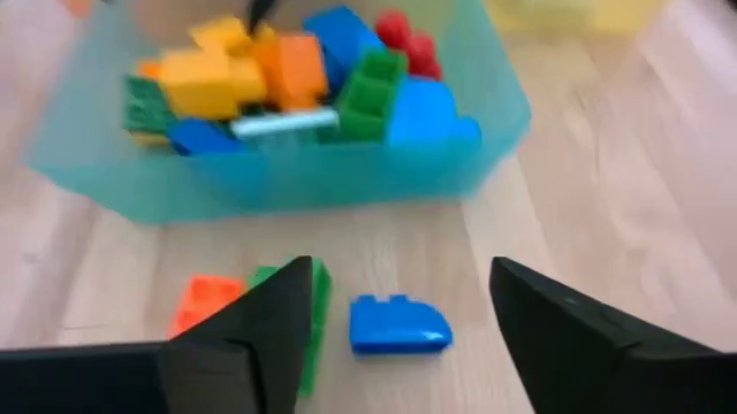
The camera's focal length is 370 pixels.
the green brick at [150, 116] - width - 1.0 inches
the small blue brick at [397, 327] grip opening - 1.0 inches
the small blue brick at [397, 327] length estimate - 1.7 inches
